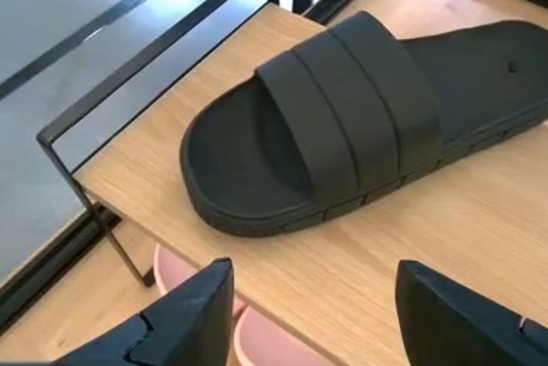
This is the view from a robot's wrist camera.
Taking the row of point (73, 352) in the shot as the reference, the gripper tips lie above it.
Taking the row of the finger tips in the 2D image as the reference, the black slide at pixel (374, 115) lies above it.
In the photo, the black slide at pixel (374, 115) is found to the right of the gripper.
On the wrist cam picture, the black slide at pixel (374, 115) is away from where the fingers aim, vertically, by 0.9 inches up.
